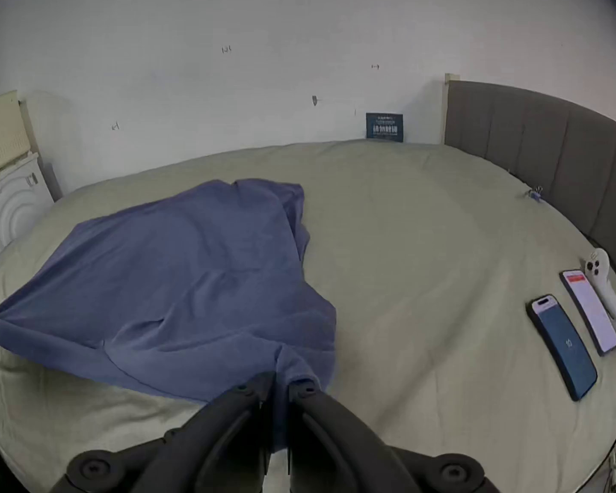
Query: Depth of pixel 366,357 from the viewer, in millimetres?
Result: 202 mm
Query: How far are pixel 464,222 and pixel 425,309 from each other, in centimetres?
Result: 22.1 cm
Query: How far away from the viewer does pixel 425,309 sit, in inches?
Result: 9.5 in
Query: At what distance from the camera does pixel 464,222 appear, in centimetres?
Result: 36.8 cm
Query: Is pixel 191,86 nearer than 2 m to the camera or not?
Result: yep
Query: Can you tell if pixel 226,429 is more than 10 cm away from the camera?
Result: nope
